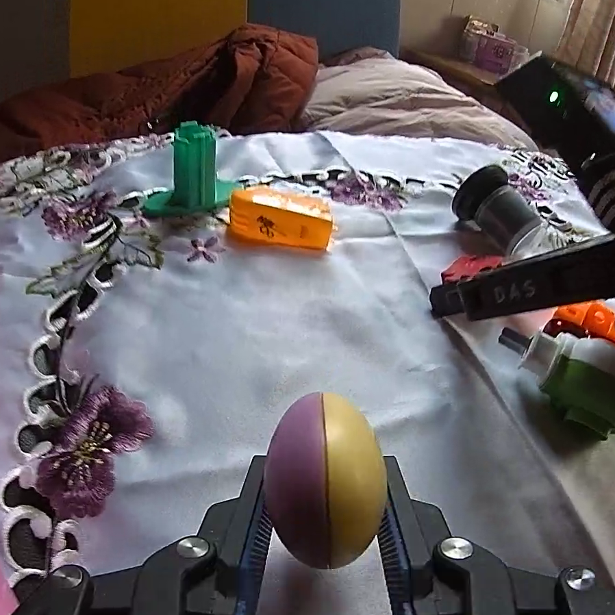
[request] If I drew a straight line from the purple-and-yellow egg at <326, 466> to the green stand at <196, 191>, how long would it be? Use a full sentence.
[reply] As the crow flies, the purple-and-yellow egg at <326, 466> to the green stand at <196, 191> is 24.6 cm.
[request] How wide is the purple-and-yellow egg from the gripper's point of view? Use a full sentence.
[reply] For the purple-and-yellow egg, the width is 2.6 cm.
